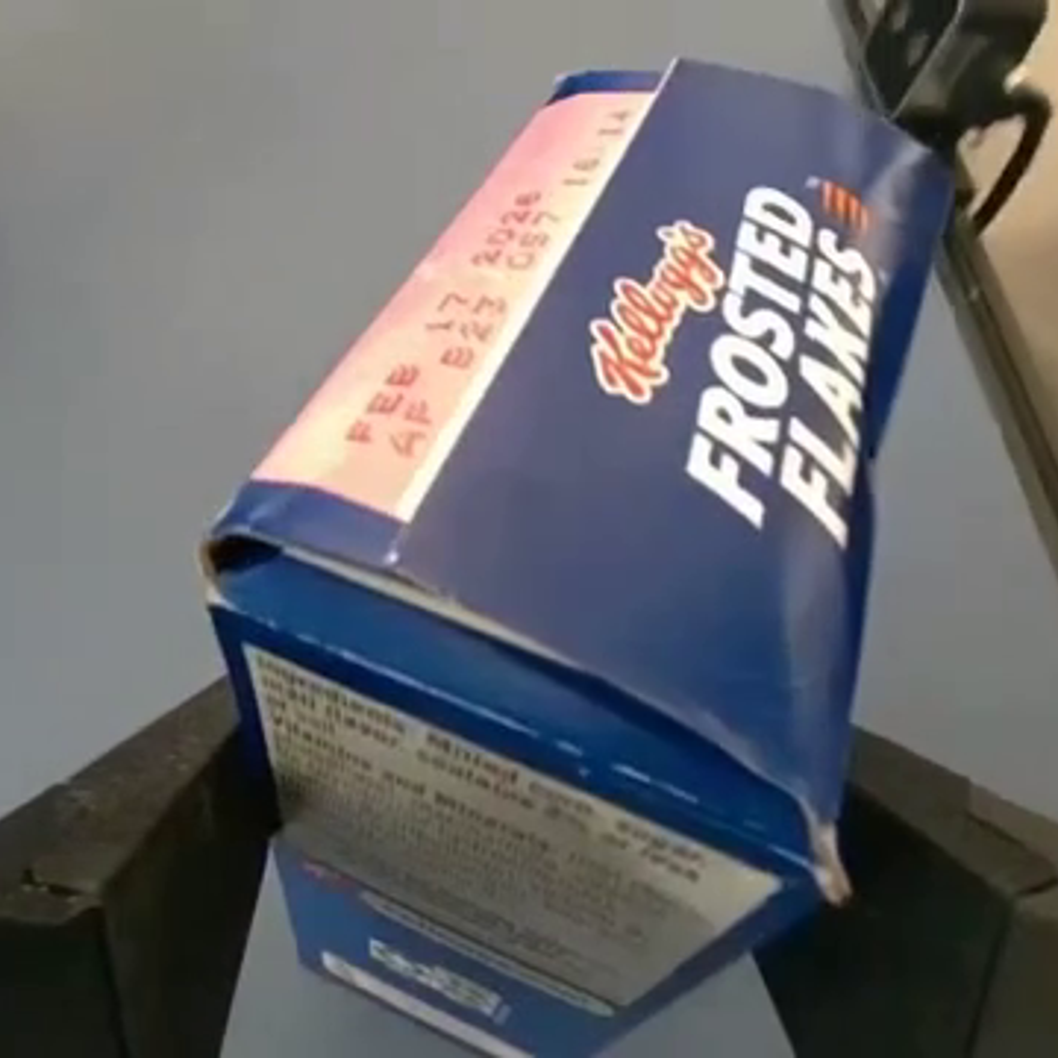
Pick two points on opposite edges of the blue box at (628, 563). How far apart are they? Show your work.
Real size ~ 4.9 cm
Endpoints: (227, 505), (864, 598)
Size in pixels = sqrt((864 - 227)**2 + (598 - 505)**2) = 644 px
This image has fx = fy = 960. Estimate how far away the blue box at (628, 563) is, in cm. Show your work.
Depth = focal length * real size / size in pixels = 960 * 4.9 / 644 = 7.3 cm
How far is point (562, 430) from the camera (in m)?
0.073
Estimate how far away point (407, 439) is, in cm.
7.3
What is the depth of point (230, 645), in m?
0.075
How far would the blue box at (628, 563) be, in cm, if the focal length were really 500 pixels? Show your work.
Depth = focal length * real size / size in pixels = 500 * 4.9 / 644 = 3.8 cm
